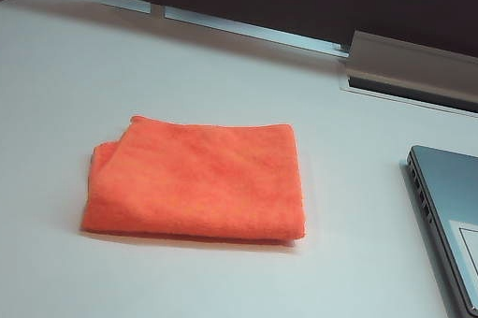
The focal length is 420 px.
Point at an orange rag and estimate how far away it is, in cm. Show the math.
Pixel: (172, 179)
Endpoints: (90, 172), (299, 183)
Size in the image = √((299 − 90)² + (183 − 172)²) = 209 px
Actual size ≈ 16.4 cm
Depth = focal length × actual size / size in the image = 420 × 16.4 / 209 = 33.0 cm
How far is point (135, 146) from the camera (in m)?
0.358
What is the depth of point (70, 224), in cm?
29.4
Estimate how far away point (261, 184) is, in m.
0.349
